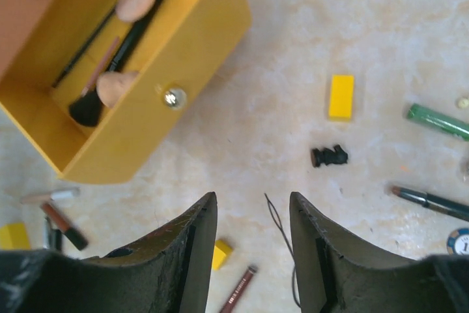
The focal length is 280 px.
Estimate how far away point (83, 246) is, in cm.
40.7
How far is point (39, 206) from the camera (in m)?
0.45
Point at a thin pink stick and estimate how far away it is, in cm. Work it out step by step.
Position in the image: (102, 65)
Edge pixels: (82, 95), (119, 38)
Size in pixels = sqrt((119 - 82)^2 + (95 - 38)^2) = 68 px
Physical size: about 7.7 cm
Distance from the camera = focal length * physical size / size in pixels = 280 * 7.7 / 68 = 31.7 cm
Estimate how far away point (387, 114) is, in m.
0.34
